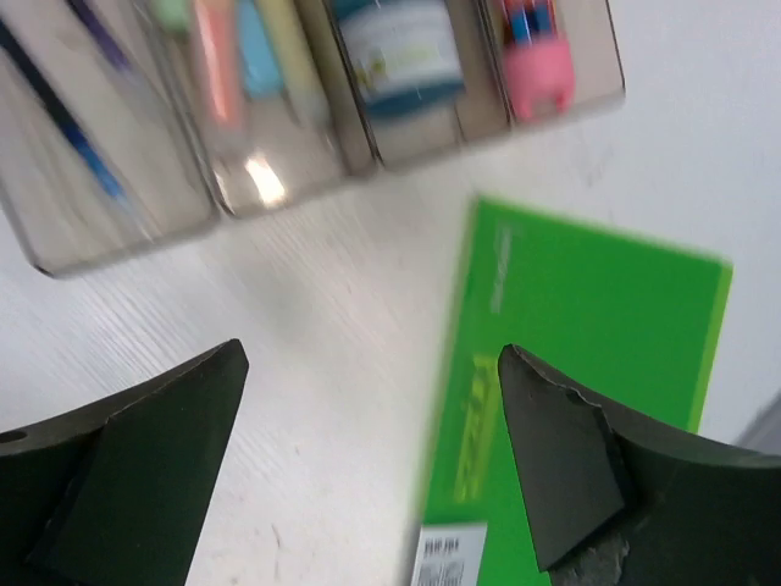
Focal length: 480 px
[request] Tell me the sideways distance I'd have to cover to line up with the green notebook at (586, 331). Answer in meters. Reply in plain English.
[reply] Taken left-right from the claw, the green notebook at (586, 331) is located 0.146 m to the right.
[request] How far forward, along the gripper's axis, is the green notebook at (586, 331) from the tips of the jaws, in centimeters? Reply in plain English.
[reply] The forward distance from the fingertips along the gripper's pointing direction to the green notebook at (586, 331) is 11.8 cm.
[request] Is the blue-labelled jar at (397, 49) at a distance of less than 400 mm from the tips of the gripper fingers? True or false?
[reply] true
